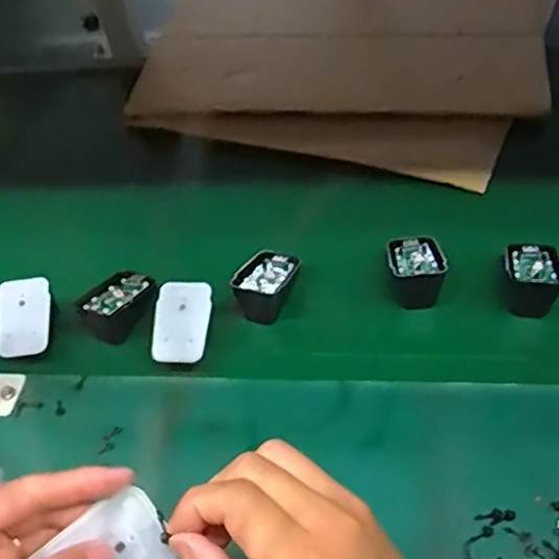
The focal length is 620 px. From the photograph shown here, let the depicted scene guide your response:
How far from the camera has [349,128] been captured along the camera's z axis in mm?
695

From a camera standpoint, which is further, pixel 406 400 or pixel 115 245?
pixel 115 245

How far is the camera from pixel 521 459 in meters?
0.415

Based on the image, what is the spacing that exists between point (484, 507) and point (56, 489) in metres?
0.271

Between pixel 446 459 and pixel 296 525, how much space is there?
222mm

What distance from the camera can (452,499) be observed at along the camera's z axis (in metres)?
0.405

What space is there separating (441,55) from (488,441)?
0.505 m

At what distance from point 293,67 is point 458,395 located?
1.603 feet

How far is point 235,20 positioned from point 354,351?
0.555 m

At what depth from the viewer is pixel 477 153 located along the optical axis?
653 millimetres

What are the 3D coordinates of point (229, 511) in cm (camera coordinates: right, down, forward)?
(-2.1, 9.6, 24.7)

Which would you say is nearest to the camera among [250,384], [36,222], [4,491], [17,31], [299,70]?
[4,491]

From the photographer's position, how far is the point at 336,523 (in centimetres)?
24.2

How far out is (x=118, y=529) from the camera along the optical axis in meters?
0.287

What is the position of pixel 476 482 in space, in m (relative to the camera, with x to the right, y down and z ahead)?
(0.136, 0.140, 0.408)

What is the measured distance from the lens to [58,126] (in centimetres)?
102.9

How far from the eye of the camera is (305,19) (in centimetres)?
86.3

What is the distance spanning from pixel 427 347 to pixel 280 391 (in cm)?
13.0

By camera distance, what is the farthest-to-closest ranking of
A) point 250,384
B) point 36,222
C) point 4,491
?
point 36,222 > point 250,384 > point 4,491

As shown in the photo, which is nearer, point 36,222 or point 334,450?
point 334,450

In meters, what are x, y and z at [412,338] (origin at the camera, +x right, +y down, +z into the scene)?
(0.113, 0.051, 0.520)

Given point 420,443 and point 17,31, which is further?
point 17,31

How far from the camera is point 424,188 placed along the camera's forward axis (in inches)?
24.85
